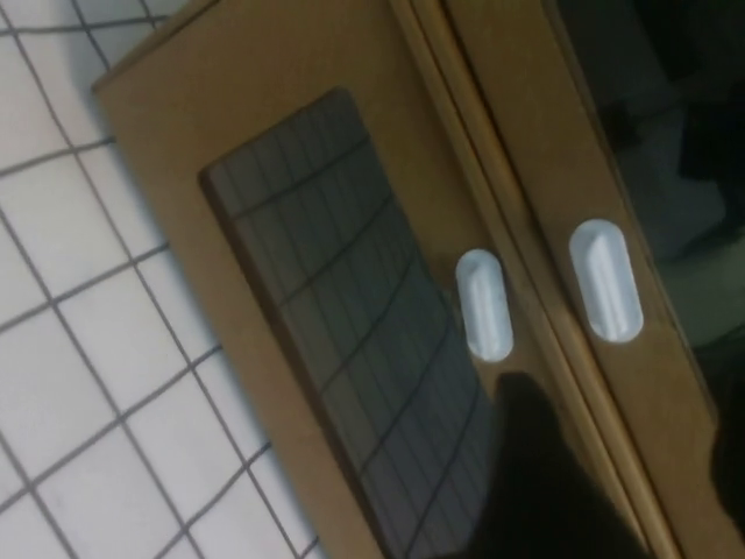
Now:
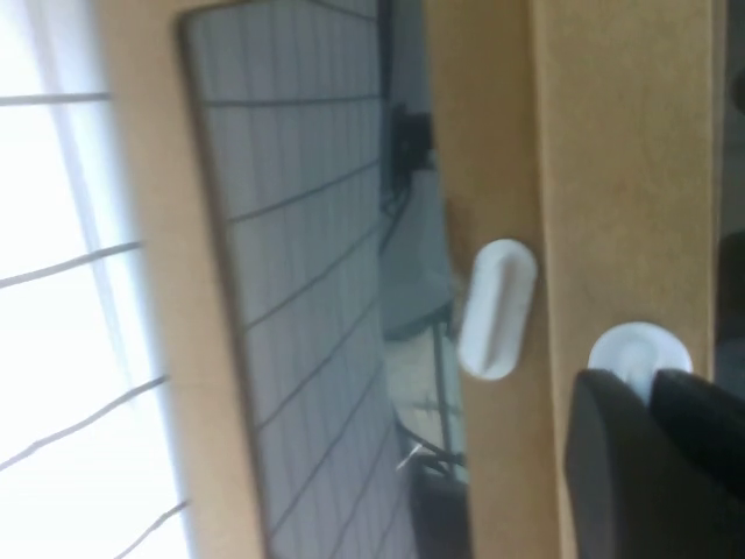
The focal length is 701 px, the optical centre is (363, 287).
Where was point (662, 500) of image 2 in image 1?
on the gripper
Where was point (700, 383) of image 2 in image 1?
on the gripper
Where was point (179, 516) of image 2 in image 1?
[310, 553]
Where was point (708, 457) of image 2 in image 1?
on the gripper
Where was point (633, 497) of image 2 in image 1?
on the gripper
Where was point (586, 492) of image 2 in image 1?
on the gripper
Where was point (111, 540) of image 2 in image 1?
out of view
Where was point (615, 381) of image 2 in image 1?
on the gripper
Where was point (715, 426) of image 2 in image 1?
on the gripper
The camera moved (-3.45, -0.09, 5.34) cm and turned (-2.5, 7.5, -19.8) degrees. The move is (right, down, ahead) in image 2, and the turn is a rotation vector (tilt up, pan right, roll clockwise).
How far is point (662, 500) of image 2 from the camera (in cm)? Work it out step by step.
In image 1: it moves with the camera, so can't triangulate
Depth by eye ≈ 7.4 cm
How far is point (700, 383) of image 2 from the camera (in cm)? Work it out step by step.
In image 1: it moves with the camera, so can't triangulate
Depth by eye ≈ 10.8 cm
